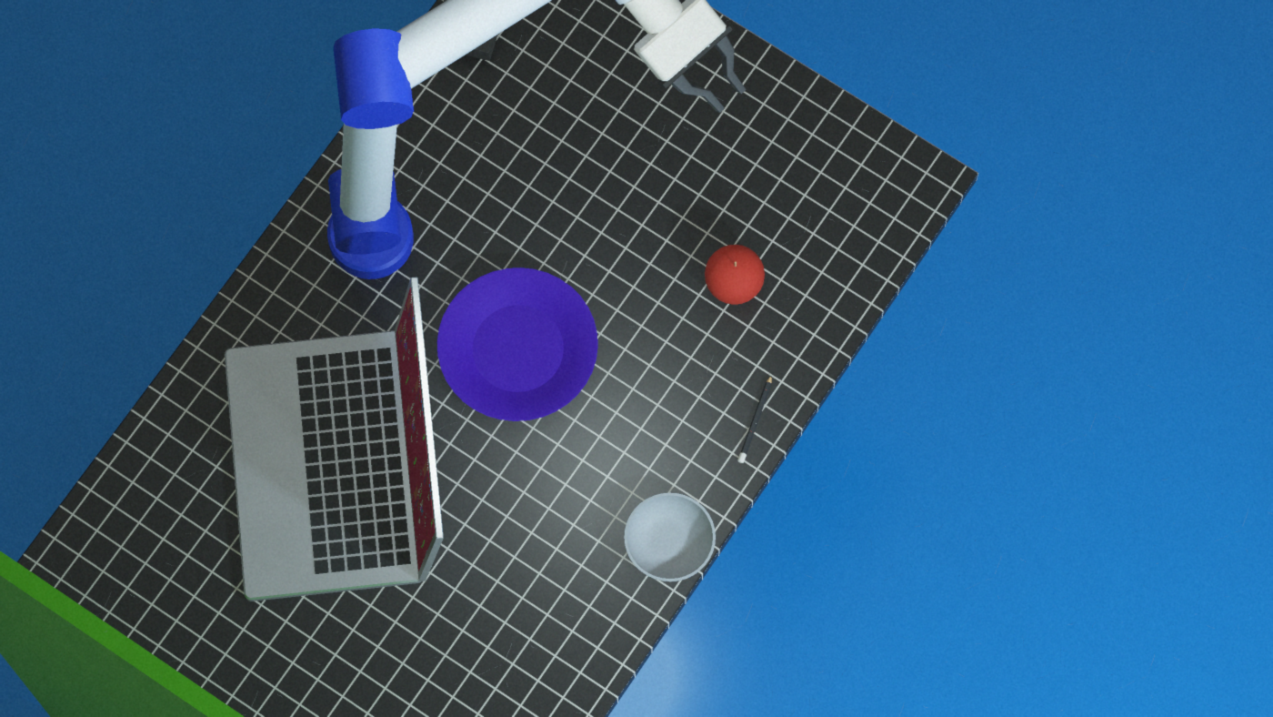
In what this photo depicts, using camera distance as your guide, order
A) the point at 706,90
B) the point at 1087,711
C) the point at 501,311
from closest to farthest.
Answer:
the point at 706,90 → the point at 501,311 → the point at 1087,711

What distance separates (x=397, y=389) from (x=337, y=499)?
5.84 inches

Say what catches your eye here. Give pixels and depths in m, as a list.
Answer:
- bowl (669,537): 4.123 m
- pencil (755,420): 4.162 m

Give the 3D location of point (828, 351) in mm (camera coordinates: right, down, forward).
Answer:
(227, -8, 4194)

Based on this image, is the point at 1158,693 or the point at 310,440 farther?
the point at 1158,693

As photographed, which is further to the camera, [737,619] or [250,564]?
[737,619]

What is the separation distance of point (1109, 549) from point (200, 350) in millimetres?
1334

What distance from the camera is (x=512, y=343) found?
419.4 centimetres

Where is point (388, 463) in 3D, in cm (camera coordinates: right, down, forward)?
(-28.8, 12.2, 414.1)

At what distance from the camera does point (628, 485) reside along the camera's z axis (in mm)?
4146

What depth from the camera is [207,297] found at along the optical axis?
4.922 m

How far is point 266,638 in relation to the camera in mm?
4093

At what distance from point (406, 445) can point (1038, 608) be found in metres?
1.066

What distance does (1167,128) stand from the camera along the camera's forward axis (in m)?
4.992

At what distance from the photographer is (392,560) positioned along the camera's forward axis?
4107mm

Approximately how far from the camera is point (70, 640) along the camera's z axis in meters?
3.666

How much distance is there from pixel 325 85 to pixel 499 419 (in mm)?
1017

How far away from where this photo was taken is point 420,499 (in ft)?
13.251
